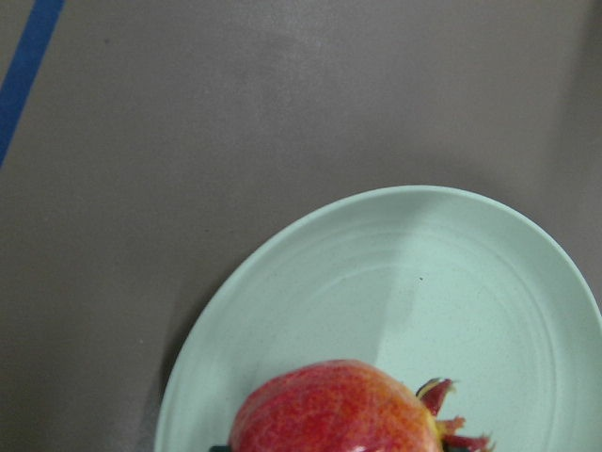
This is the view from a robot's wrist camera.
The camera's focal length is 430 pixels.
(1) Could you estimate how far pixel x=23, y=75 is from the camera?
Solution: ~0.174m
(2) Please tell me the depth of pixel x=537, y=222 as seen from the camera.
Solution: ~0.246m
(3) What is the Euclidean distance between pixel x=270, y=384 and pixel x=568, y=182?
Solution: ~0.204m
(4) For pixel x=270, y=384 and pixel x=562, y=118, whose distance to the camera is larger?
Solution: pixel x=562, y=118
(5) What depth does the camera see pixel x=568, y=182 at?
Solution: ~0.251m
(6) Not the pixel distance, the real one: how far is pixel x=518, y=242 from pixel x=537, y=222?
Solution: ~0.038m
